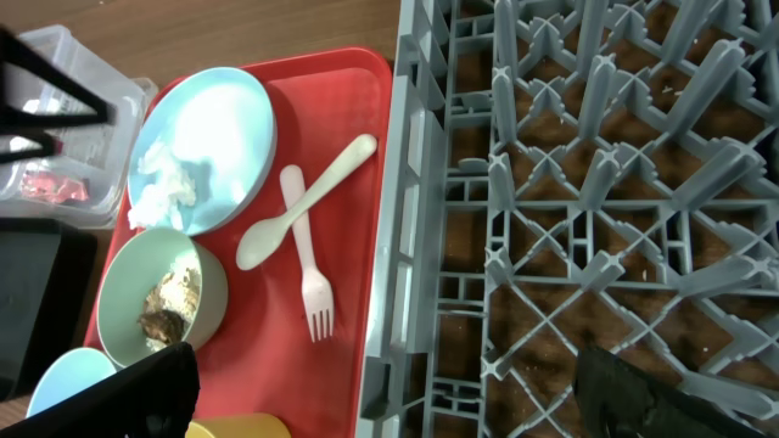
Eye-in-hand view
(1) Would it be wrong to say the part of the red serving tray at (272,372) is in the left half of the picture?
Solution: no
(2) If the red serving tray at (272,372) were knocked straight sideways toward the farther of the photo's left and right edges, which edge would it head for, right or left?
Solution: right
